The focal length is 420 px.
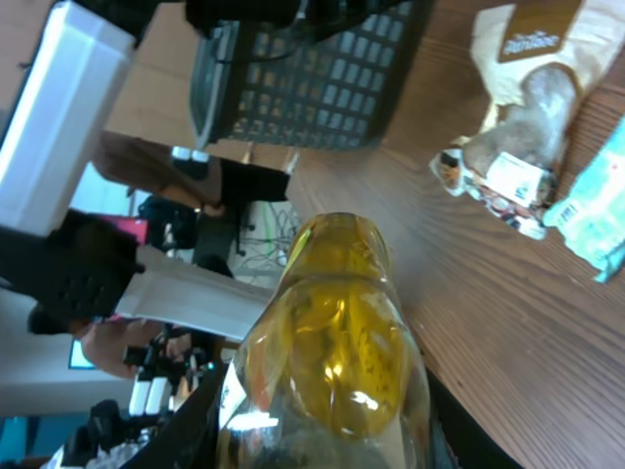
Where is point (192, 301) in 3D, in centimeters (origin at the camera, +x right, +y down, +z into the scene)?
(-12.3, 6.9, 44.3)

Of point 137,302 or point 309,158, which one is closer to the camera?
point 137,302

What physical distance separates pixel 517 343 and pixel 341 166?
0.498 metres

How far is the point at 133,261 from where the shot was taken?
406mm

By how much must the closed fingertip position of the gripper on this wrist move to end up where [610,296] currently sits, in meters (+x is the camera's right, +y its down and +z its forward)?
(0.243, 0.017, 0.242)

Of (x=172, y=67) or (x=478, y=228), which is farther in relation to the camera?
(x=172, y=67)

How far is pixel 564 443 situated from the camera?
354 mm

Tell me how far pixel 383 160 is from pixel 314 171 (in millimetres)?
273

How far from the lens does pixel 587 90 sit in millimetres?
364

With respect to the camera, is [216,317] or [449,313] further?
[449,313]

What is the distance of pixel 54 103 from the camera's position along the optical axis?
0.319 metres

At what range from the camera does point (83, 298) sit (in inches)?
14.84

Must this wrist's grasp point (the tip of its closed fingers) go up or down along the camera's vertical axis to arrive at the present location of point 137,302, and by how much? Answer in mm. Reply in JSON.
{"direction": "down", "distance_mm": 30}

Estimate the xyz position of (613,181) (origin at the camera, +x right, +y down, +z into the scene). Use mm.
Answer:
(242, -42, 323)

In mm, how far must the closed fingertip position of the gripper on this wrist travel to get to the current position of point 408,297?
504

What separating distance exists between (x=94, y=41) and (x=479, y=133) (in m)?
0.374

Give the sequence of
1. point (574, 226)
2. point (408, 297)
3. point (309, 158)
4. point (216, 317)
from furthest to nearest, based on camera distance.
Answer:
point (309, 158) > point (408, 297) > point (216, 317) > point (574, 226)

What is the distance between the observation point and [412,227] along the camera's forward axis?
1.951ft

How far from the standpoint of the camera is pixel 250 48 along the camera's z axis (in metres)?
0.515

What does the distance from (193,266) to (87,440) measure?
0.852 metres

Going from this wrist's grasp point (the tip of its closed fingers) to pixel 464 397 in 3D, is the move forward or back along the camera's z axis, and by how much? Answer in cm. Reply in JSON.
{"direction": "back", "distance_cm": 2.0}

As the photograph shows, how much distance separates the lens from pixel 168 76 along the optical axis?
2.575 ft

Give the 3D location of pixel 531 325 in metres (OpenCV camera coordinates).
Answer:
(0.215, 0.088, 0.400)

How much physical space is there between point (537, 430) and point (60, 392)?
4.569m

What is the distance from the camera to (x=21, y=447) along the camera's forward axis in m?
3.817

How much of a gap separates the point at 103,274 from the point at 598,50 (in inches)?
18.52

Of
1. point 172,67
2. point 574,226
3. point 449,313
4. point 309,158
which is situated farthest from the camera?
point 309,158
